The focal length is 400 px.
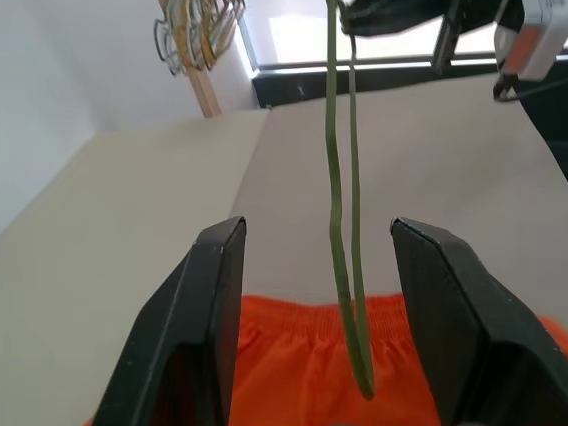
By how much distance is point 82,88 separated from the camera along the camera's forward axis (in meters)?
0.85

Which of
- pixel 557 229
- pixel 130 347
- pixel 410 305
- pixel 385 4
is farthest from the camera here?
pixel 557 229

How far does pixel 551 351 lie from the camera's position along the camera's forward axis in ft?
0.21

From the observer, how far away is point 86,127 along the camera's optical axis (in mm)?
845

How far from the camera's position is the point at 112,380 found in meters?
0.06

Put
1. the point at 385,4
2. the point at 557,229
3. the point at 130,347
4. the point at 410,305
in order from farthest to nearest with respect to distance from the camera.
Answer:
the point at 557,229 > the point at 385,4 > the point at 410,305 > the point at 130,347

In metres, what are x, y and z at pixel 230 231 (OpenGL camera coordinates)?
(-0.011, -0.004, -0.085)

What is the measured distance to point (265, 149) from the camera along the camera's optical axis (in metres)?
0.65

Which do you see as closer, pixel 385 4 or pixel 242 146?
pixel 385 4

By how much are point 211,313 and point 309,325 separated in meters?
0.29

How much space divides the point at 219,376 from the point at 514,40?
0.888 feet

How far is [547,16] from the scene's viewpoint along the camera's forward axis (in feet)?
0.74

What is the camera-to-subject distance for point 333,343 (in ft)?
1.05

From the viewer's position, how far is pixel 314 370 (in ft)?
1.00

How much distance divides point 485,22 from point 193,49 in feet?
1.54

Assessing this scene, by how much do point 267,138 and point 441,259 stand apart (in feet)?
2.04

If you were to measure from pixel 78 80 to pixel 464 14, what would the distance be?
0.82 meters

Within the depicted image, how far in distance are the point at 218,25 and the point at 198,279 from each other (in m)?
0.73

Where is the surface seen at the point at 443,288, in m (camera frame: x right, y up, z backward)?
(0.029, -0.014, -0.073)

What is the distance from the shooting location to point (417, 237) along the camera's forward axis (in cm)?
8.8

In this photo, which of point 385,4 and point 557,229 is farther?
point 557,229

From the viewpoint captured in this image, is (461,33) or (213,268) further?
(461,33)

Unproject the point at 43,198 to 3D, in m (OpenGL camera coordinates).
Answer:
(-0.447, 0.027, -0.727)
